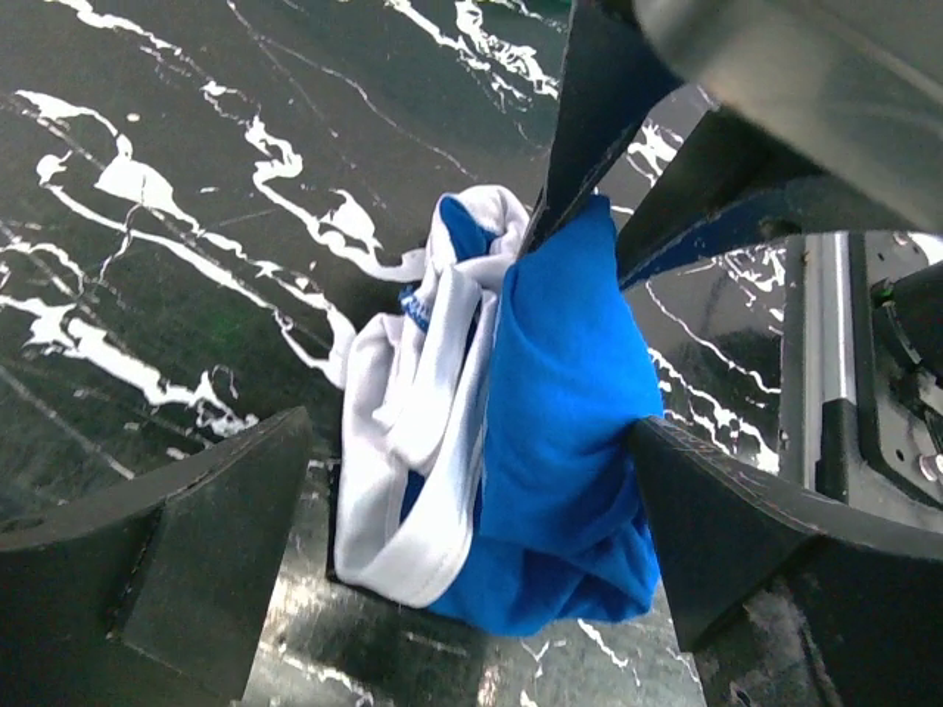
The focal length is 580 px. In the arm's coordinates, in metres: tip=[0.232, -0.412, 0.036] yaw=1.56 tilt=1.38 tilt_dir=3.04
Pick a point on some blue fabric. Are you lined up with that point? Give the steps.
Blue fabric: at (562, 545)
Where the gripper would land if it went straight down: (466, 433)
Offset right in the image ≈ 0.020 m
Offset up in the image ≈ -0.029 m
Image right, in the arm's axes = (cos(yaw), sin(yaw)) = (cos(1.56), sin(1.56)) = (0.011, 1.000)
Image up, in the arm's axes = (-sin(yaw), cos(yaw)) = (-1.000, 0.011)
Move = offset right × image right + offset up × image up = 0.020 × (0.011, 1.000) + (-0.029) × (-1.000, 0.011) = (0.029, 0.020) m
New position = tip + move = (0.232, -0.412) + (0.029, 0.020) = (0.261, -0.392) m
Distance to move = √(0.029² + 0.020²) = 0.035 m
Lined up (within 0.02 m)? 0.035 ≥ 0.02, so no
